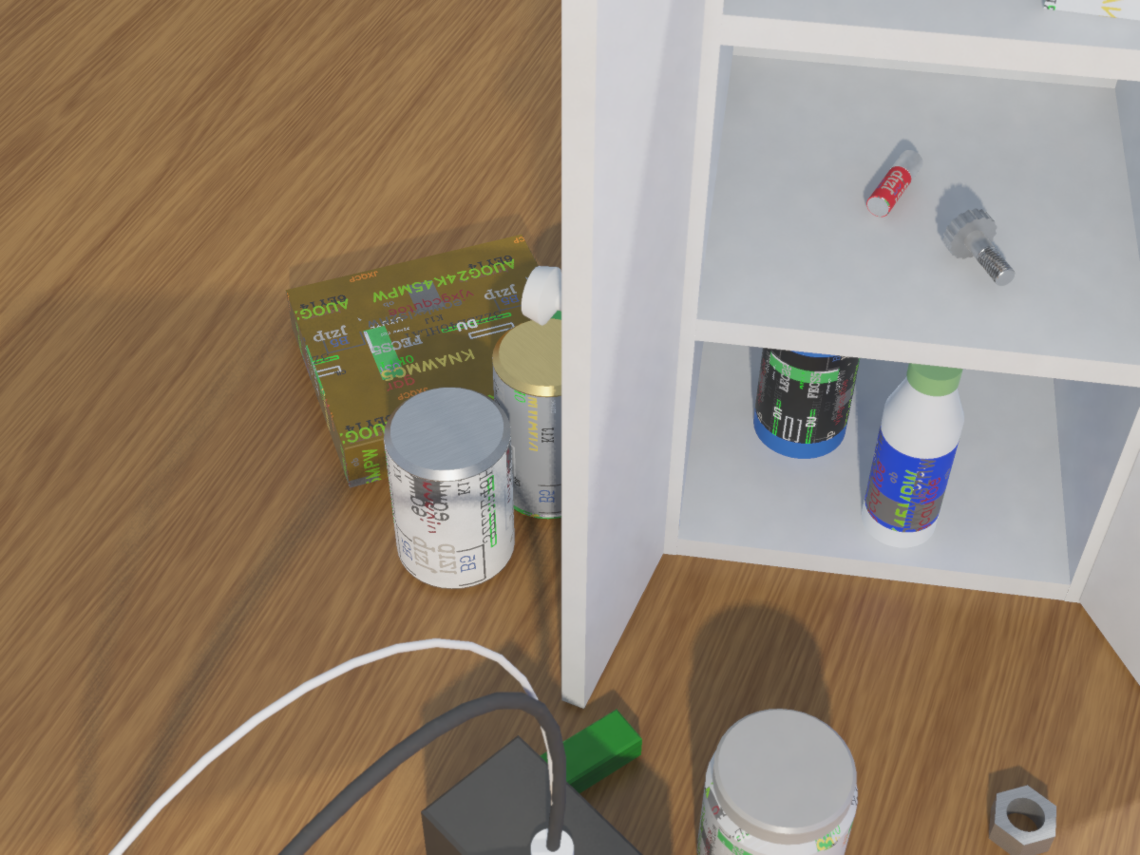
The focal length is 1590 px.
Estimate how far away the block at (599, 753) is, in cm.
87.3
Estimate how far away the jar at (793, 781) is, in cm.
79.5
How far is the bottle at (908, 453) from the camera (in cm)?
91.7
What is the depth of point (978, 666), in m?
0.944
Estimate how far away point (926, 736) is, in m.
0.912
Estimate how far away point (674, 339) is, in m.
0.851
